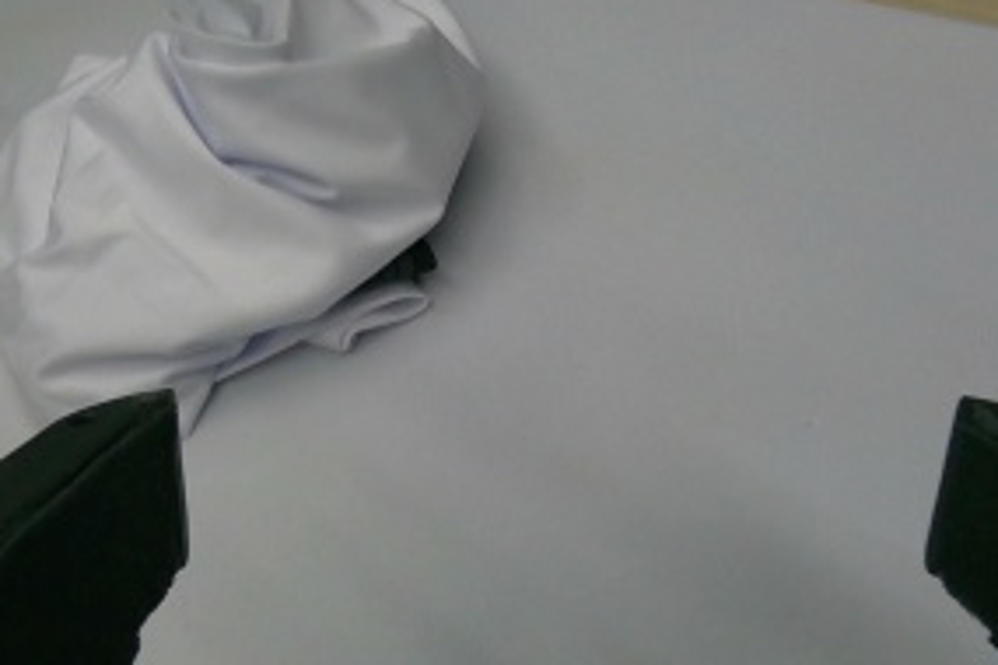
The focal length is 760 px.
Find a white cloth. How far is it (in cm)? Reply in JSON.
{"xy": [225, 173], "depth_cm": 22.1}
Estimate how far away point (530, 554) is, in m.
0.188
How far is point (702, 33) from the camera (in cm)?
34.7
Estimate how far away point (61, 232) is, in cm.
22.4
